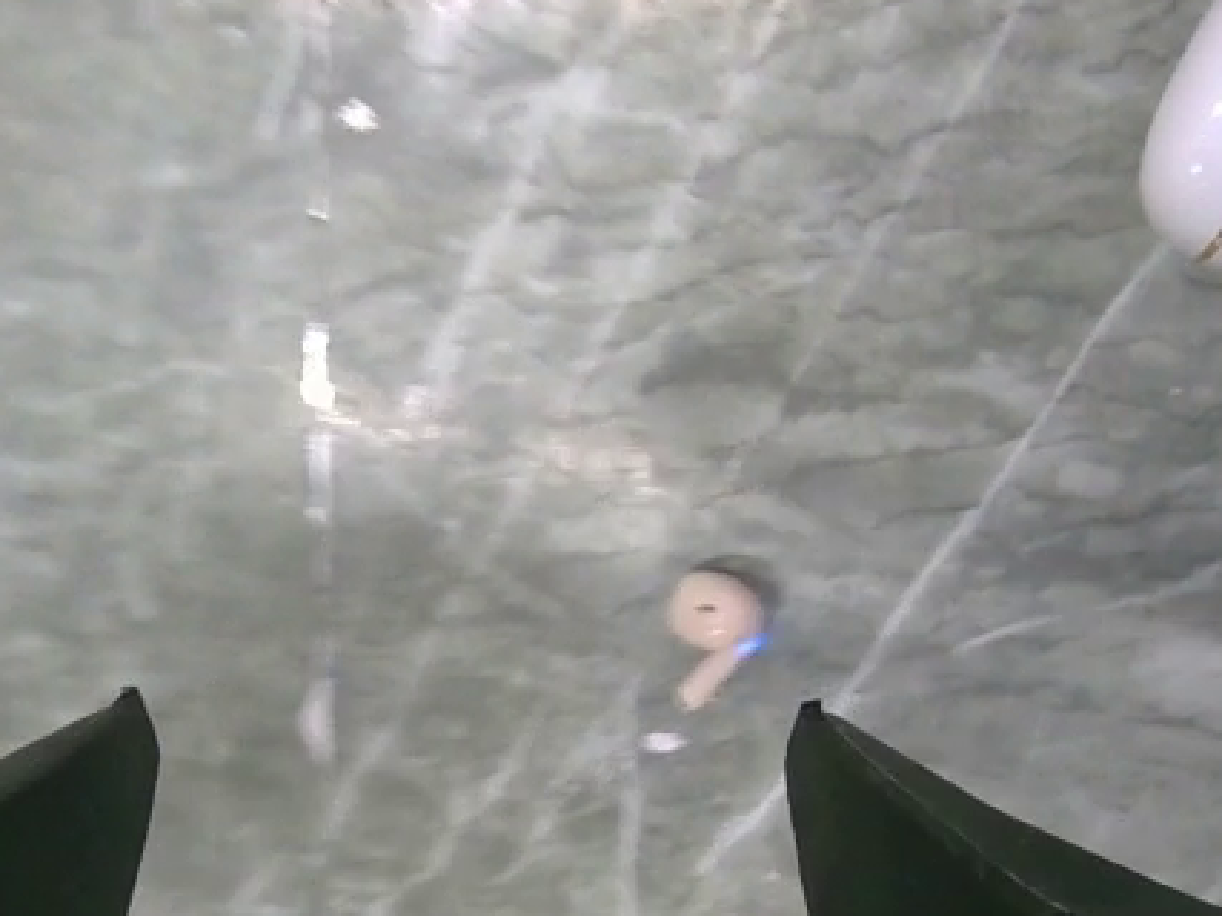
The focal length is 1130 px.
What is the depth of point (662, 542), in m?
0.227
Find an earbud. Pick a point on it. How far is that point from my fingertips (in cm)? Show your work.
Where the fingertips would meet: pixel (467, 731), depth ~ 14.9 cm
Earbud: pixel (719, 614), depth ~ 22.5 cm
Forward = object depth - fingertip depth = 22.5 - 14.9 = 7.6 cm
Right of the fingertips ~ 4.8 cm
Down from the fingertips ~ -1.4 cm
Total distance = sqrt(forward**2 + right**2 + down**2) = sqrt(7.6**2 + 4.8**2 + (-1.4)**2) = 9.1 cm
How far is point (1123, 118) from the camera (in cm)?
17.3
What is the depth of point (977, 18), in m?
0.176
